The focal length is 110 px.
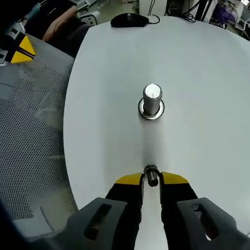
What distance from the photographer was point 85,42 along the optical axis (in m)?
0.236

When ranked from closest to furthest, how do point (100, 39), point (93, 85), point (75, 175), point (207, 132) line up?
point (207, 132) → point (75, 175) → point (93, 85) → point (100, 39)

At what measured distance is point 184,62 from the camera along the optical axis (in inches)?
6.59

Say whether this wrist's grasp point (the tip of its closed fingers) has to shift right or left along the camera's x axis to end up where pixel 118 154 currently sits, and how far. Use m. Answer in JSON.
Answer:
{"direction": "left", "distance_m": 0.047}

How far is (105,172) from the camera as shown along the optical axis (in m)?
0.160

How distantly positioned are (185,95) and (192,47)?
0.142 meters

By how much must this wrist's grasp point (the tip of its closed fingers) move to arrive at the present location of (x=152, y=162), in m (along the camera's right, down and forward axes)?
(0.002, -0.001, 0.026)

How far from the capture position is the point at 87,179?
16.3 cm

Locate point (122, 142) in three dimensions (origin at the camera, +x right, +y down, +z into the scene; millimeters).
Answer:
(-4, 26, 162)

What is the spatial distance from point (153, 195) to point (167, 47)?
284mm

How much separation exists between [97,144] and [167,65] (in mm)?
184

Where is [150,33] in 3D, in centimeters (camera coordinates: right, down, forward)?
(5.0, -22.8, 19.9)

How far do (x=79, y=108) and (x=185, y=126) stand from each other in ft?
0.595

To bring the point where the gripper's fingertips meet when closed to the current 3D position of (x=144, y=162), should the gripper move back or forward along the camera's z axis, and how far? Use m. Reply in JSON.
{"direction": "forward", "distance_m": 0.028}

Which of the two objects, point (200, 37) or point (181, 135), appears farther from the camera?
point (200, 37)

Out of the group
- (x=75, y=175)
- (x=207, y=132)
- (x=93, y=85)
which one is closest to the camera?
(x=207, y=132)

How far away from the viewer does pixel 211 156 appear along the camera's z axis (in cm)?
13.0

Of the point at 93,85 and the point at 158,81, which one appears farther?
the point at 93,85

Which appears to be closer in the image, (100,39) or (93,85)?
(93,85)

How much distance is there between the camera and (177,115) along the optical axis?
0.153 metres

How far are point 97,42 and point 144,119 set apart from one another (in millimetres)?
238

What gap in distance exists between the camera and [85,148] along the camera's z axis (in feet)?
0.565

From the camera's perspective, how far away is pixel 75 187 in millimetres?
165

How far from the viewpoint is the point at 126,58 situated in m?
0.191

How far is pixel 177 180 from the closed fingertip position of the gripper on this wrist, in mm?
45

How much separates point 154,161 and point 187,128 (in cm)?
7.1

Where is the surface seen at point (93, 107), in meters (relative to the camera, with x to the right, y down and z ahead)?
(-0.055, -0.030, 0.183)
